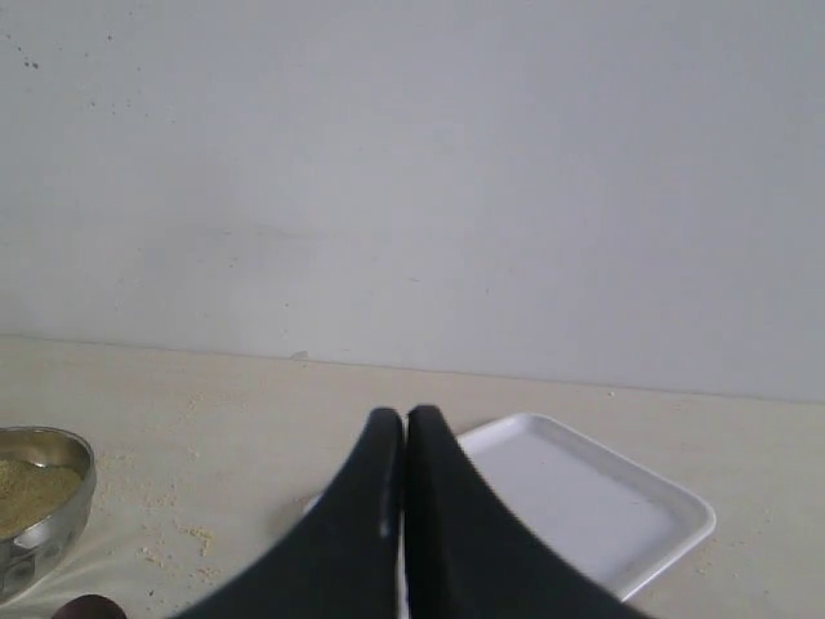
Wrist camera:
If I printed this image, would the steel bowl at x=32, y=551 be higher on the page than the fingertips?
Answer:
No
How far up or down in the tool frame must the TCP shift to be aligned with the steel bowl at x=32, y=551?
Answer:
Down: 20.0 cm
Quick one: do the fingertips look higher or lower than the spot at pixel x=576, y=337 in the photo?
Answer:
Lower
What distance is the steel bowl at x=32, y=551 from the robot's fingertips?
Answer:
Approximately 34.9 cm
